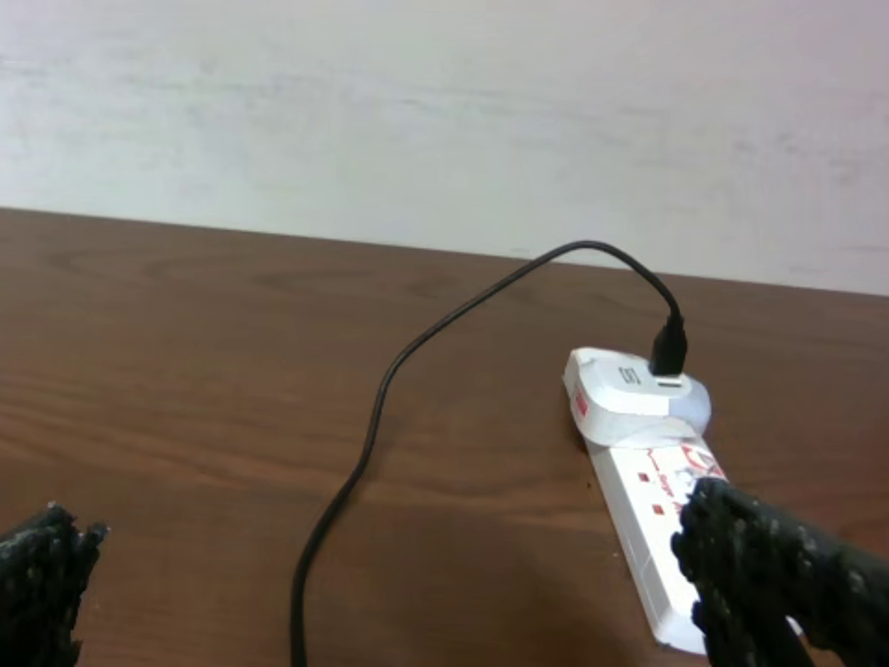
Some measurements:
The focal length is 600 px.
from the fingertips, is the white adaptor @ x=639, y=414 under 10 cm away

no

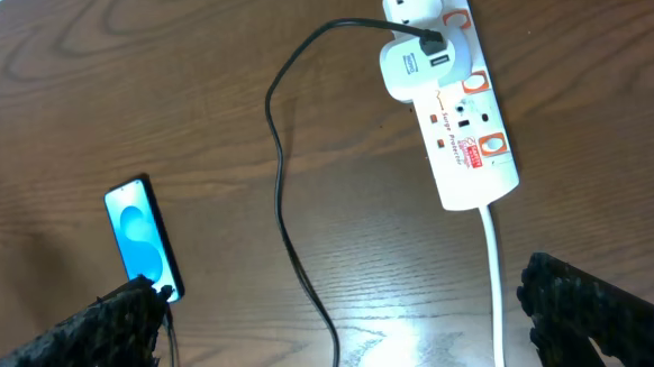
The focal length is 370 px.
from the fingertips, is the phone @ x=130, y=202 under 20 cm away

no

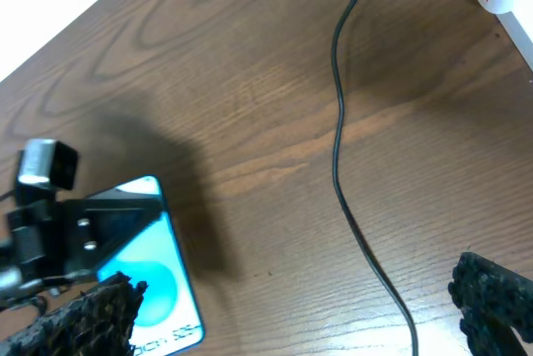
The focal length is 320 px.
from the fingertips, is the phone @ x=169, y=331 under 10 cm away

no

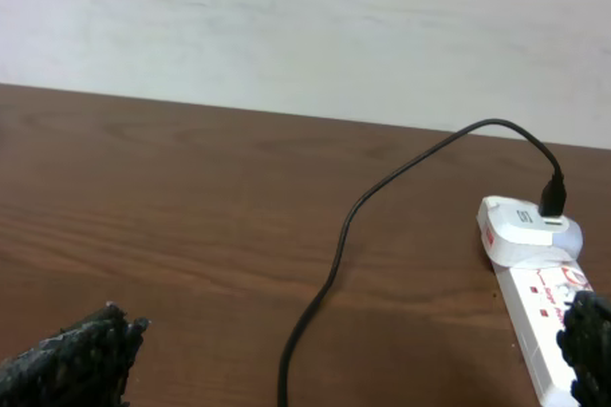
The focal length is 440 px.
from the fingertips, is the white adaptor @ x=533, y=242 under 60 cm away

yes

